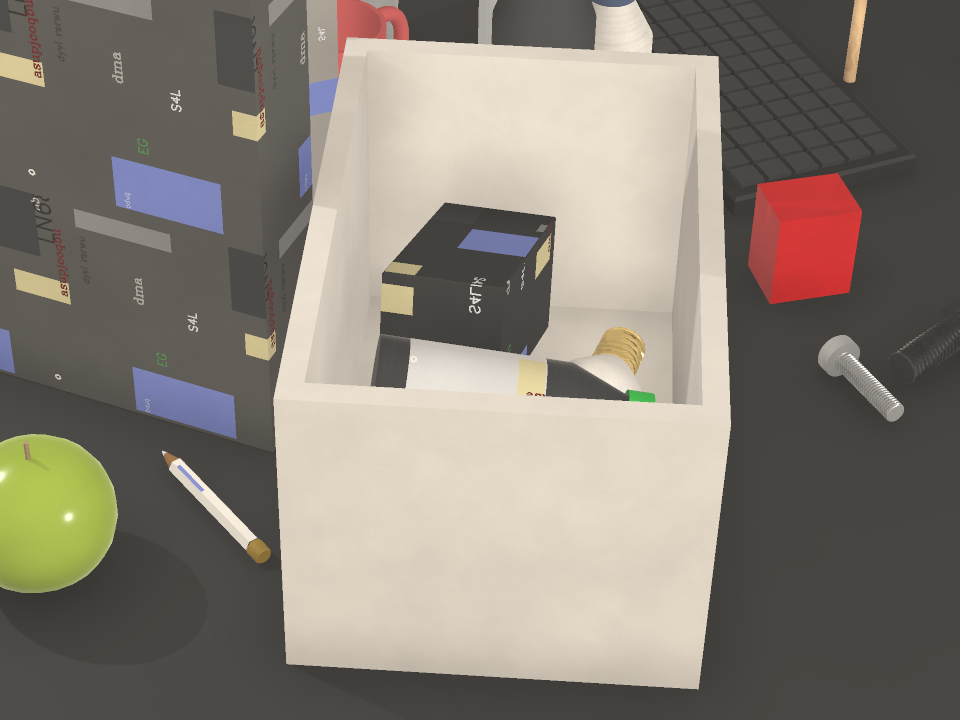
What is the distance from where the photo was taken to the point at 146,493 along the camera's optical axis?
1.19 meters

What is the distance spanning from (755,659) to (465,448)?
0.679ft

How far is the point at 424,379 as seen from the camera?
3.628 feet

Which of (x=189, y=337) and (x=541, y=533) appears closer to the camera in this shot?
(x=541, y=533)

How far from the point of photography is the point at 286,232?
115.4 centimetres

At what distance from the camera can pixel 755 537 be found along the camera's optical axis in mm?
1177

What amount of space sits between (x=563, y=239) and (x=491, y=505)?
29.6 cm

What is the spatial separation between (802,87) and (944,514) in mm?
385

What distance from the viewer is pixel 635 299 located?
1310mm

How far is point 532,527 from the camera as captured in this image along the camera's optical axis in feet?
3.39

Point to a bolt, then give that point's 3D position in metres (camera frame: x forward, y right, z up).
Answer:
(848, 365), at (1.262, 0.205, -0.003)

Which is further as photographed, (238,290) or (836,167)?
(836,167)

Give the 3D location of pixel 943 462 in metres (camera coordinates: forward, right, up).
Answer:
(1.224, 0.250, -0.055)

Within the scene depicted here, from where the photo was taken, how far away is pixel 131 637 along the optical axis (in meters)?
1.11

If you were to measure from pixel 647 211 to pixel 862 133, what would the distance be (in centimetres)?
23.1

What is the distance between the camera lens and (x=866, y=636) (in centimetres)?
112.4

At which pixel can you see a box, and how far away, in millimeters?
(473, 280), 1154 millimeters

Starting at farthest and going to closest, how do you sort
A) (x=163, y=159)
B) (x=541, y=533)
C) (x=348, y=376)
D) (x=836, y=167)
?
(x=836, y=167)
(x=348, y=376)
(x=163, y=159)
(x=541, y=533)

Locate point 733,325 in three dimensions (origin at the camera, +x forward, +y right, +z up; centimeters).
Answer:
(131.1, 14.7, 2.0)
